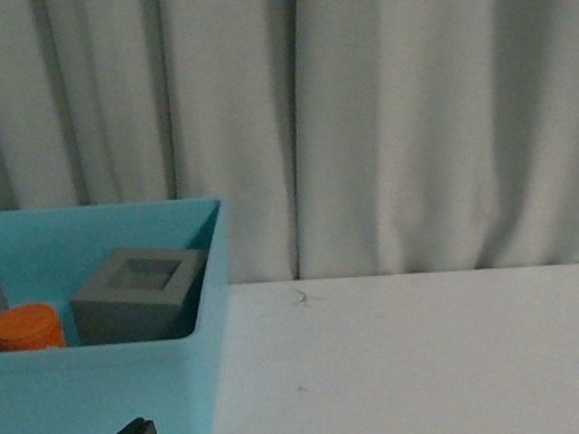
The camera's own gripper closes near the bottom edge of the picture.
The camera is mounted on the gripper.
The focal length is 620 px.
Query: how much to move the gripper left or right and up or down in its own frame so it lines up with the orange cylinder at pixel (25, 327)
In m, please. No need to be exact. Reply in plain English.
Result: To center the orange cylinder at pixel (25, 327) on the tool axis, the gripper moves 0.23 m left and 0.19 m down.
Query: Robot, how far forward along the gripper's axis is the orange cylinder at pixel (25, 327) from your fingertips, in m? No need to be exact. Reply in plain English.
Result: Close to 0.30 m.
